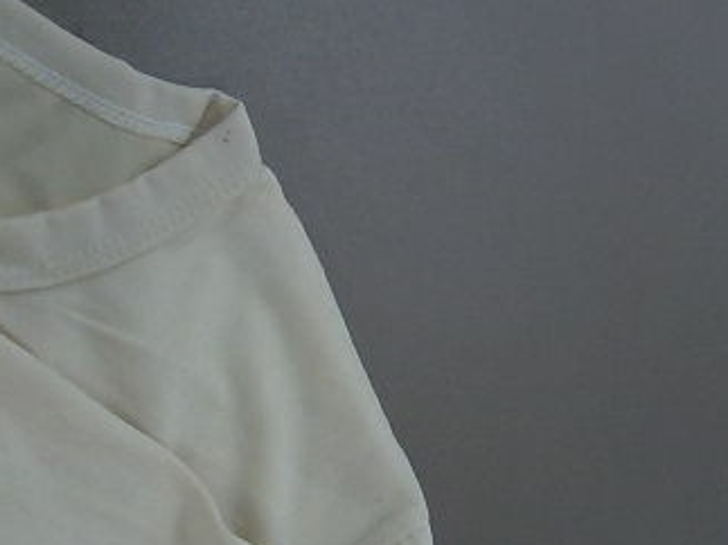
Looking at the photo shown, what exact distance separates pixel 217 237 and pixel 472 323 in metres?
0.094

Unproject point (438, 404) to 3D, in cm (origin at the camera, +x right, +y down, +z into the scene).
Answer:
(2.4, 4.2, 33.3)

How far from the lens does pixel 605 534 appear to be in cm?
37.1

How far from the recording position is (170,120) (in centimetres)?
28.9

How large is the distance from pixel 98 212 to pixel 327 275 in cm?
7.1

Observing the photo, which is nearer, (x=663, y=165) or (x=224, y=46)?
(x=224, y=46)

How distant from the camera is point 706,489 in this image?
16.03 inches

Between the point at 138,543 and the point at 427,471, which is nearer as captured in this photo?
the point at 138,543

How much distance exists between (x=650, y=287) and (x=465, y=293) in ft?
0.308

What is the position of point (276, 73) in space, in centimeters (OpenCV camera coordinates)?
(-2.5, -5.8, 30.9)

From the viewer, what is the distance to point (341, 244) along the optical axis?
31.8 cm

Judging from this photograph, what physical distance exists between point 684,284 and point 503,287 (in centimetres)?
9.8

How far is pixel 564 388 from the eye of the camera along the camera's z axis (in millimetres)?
366

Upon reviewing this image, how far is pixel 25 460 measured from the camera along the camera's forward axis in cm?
26.0

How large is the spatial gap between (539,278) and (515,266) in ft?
0.039

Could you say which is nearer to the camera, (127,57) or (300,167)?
(127,57)

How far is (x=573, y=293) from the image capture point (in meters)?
0.372

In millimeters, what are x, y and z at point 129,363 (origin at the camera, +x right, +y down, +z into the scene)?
(-60, 24, 277)

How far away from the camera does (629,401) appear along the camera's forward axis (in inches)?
15.15

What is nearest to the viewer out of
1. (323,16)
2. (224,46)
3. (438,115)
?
(224,46)

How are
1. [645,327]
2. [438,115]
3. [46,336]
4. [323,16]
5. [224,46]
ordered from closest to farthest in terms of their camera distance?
[46,336]
[224,46]
[323,16]
[438,115]
[645,327]

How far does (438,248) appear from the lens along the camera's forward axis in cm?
33.9

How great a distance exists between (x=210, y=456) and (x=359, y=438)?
0.044 meters
